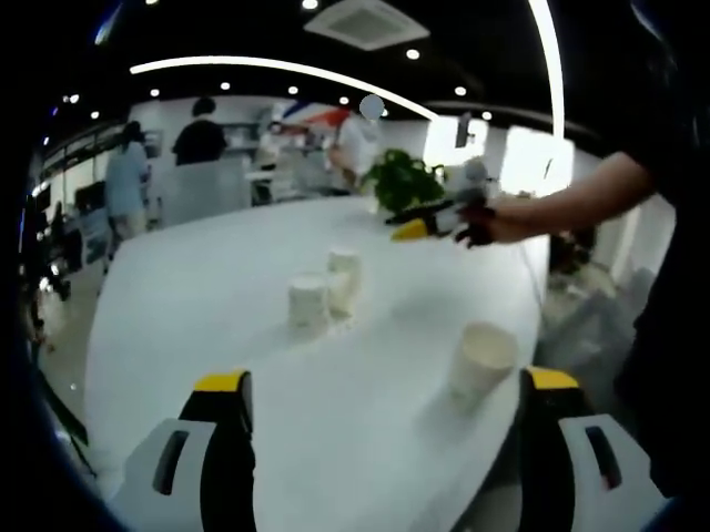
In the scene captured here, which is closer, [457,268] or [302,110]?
[457,268]

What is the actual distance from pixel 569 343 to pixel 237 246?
813mm

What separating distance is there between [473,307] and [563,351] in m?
0.21

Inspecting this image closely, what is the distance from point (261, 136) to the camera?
3776mm

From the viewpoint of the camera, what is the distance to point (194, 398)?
2.52 inches

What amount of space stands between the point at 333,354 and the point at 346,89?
6265 mm

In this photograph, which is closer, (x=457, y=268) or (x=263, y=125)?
(x=457, y=268)

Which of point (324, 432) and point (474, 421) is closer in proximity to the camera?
point (324, 432)

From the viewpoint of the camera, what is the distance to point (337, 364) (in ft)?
0.97

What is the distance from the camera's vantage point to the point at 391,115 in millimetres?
5335

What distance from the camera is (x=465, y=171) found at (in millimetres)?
324

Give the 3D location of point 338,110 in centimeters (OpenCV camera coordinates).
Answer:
(-100.3, -398.9, 474.5)

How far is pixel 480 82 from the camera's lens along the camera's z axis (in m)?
2.88

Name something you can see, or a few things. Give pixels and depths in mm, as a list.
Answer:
- upside-down paper cup (307, 303): 309 mm
- green plant (402, 181): 772 mm
- tabletop (222, 299): 371 mm
- lone paper cup (482, 360): 194 mm

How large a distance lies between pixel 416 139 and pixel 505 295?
5.80 metres

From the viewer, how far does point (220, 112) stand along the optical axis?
2.96 metres

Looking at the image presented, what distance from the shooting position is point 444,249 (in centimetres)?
75.0

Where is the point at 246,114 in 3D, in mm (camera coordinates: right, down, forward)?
(-2667, -3171, 3385)
